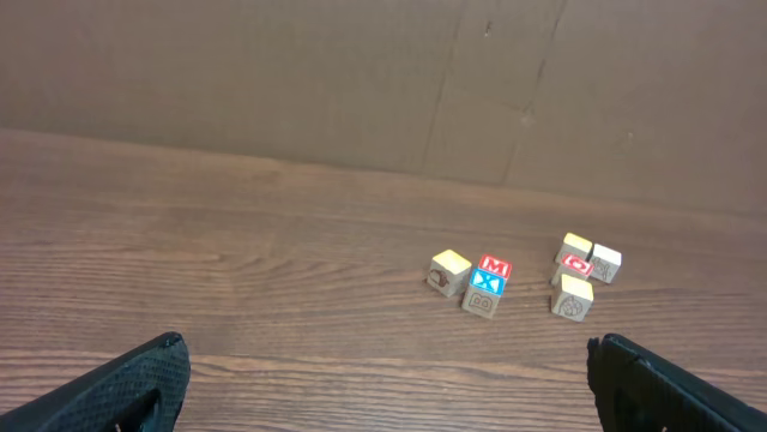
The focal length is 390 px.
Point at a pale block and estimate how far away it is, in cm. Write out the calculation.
Location: (451, 265)
Edges: (437, 290), (460, 256)
Apparent size = sqrt((460 - 437)^2 + (290 - 256)^2) = 41 px
Real size ≈ 4.0 cm
Depth = focal length * real size / apparent size = 390 * 4.0 / 41 = 38.0 cm
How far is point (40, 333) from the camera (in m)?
0.268
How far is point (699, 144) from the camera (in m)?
0.664
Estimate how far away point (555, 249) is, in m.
0.500
